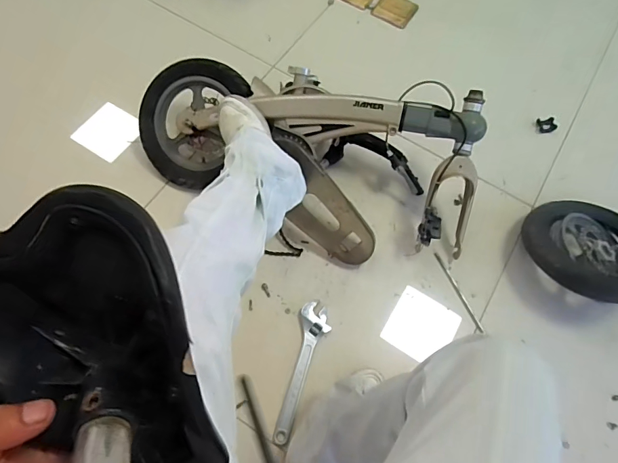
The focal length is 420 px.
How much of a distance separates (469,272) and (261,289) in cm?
48.8

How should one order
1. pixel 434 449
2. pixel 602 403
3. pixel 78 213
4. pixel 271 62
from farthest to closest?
1. pixel 271 62
2. pixel 602 403
3. pixel 434 449
4. pixel 78 213

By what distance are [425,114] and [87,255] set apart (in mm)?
830

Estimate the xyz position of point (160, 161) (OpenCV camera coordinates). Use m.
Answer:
(-0.365, -0.173, 1.043)

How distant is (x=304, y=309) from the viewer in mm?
930

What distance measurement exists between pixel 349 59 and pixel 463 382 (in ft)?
3.695

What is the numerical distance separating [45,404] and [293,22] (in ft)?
4.252

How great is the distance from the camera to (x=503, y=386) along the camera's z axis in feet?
1.363

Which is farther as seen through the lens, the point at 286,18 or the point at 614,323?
the point at 286,18

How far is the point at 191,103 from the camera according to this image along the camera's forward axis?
3.311ft

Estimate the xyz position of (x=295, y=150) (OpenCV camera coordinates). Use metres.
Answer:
(-0.031, -0.180, 0.940)

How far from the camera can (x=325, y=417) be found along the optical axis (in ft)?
2.387

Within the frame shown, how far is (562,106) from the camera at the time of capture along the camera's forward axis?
1198 millimetres

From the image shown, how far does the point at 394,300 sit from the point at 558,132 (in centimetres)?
67.3

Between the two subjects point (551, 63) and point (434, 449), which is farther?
point (551, 63)

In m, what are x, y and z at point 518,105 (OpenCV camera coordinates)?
(0.605, -0.366, 1.226)

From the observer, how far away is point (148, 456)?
26.0 centimetres

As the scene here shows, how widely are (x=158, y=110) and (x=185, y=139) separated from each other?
90 mm

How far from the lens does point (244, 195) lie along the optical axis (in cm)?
68.0

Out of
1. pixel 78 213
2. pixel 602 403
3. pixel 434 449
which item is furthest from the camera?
pixel 602 403

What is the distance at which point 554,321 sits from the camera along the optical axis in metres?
0.974

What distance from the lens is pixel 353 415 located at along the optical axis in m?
0.610
